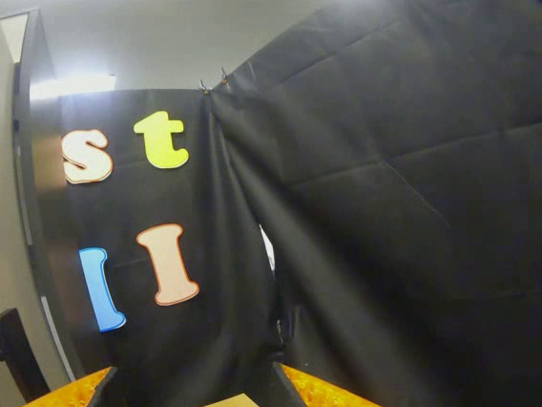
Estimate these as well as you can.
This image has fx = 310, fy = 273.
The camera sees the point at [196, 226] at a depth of 110.5 cm.
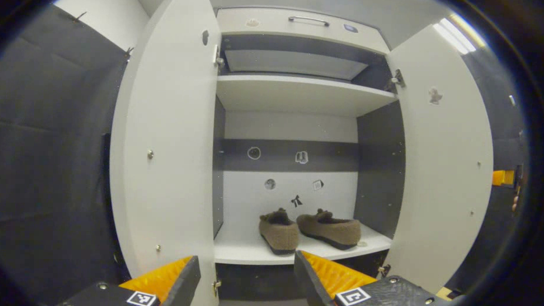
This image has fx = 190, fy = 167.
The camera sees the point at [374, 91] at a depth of 37.7 cm.
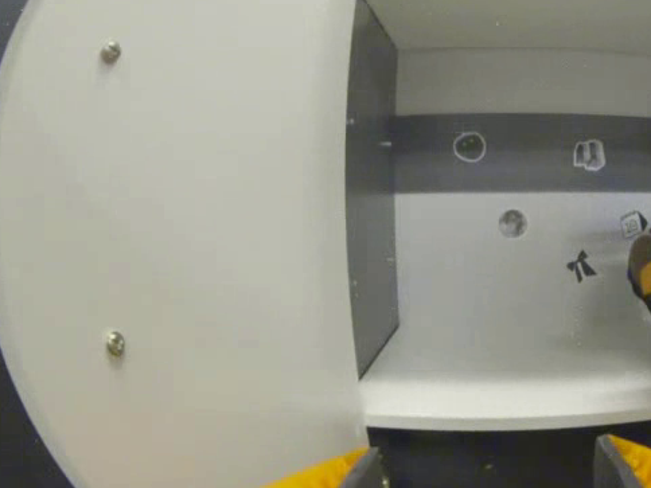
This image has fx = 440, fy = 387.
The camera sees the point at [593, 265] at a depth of 45.7 cm.
